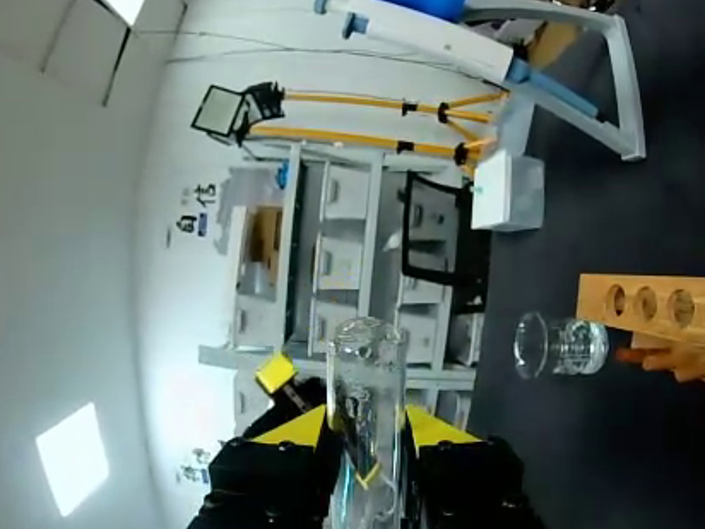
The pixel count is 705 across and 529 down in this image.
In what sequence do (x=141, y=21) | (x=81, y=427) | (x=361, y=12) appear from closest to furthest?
(x=361, y=12), (x=81, y=427), (x=141, y=21)

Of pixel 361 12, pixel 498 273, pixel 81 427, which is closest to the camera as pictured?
pixel 361 12

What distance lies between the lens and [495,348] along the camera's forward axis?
574 mm

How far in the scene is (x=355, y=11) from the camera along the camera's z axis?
0.206 metres

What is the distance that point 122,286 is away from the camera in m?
2.212

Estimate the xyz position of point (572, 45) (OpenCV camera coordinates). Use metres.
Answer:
(0.282, -0.292, 0.343)

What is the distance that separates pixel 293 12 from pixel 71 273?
92.49 inches

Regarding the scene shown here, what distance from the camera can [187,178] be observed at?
2.294m

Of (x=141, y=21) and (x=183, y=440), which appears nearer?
(x=141, y=21)

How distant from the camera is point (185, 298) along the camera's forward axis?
7.640 feet

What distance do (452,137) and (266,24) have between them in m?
1.639

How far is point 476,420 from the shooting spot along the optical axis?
612 millimetres

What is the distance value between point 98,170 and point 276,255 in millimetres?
1319

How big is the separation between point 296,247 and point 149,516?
9.161 ft

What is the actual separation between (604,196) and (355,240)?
5.087 ft

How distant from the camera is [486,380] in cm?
59.1

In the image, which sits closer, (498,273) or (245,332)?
(498,273)

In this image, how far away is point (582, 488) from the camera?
26.5 centimetres

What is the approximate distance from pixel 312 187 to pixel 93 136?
1.460 m

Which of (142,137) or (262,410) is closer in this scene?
(262,410)

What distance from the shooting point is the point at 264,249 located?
203.9cm

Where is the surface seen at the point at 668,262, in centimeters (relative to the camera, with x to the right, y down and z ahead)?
(25.7, -0.5, 21.2)

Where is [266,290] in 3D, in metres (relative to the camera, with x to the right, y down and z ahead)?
(-0.541, 0.157, 2.213)
